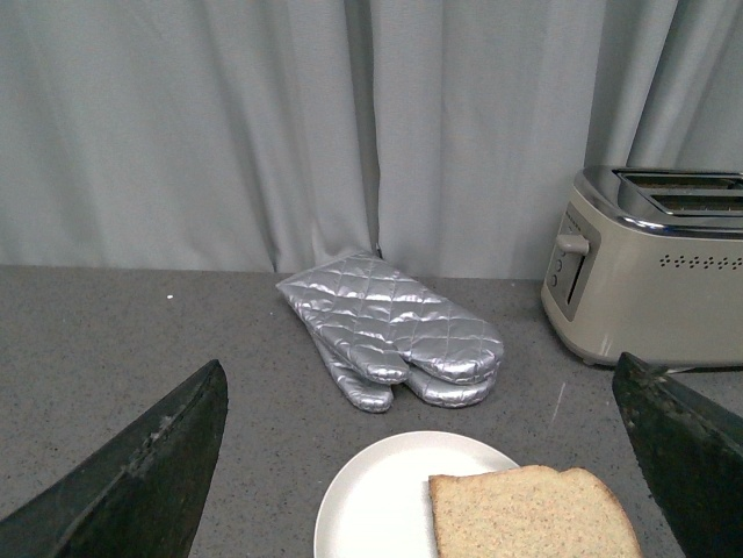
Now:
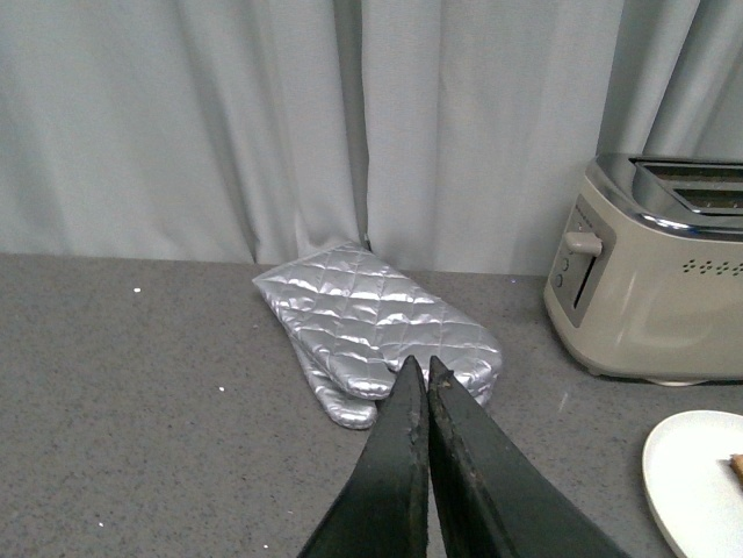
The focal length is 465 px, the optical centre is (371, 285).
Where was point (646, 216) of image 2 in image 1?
[626, 219]
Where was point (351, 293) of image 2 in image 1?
[365, 295]
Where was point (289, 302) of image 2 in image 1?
[311, 304]
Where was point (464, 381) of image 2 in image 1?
[471, 367]
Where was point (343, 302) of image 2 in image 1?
[358, 303]
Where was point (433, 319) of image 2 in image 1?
[441, 316]
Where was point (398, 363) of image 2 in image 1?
[411, 354]
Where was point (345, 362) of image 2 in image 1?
[364, 352]
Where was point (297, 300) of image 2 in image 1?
[318, 302]
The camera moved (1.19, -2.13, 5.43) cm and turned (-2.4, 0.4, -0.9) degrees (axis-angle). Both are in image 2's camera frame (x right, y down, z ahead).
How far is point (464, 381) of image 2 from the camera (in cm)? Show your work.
In image 1: (471, 367)
Lens distortion: small
Without the rotation = (471, 367) rotated by (2.4, -0.4, 0.9) degrees = (466, 348)
Shift in y = 348 - 381 = -33 px
Pixels from centre = 348 - 285 = 63 px
Depth = (focal length · move down - pixels from centre · move ahead) / shift = (465 · (-2.13) - 63 · 5.43) / (-33) = (-990.45 - 342.09) / (-33) = -1332.54 / (-33) = 40.4 cm
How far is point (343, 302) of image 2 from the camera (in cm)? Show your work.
In image 1: (358, 303)
Lens distortion: small
Without the rotation = (358, 303) rotated by (2.4, -0.4, 0.9) degrees = (355, 283)
Shift in y = 283 - 302 = -19 px
Pixels from centre = 283 - 285 = -2 px
Depth = (focal length · move down - pixels from centre · move ahead) / shift = (465 · (-2.13) - (-2) · 5.43) / (-19) = (-990.45 - (-10.86)) / (-19) = -979.59 / (-19) = 51.6 cm
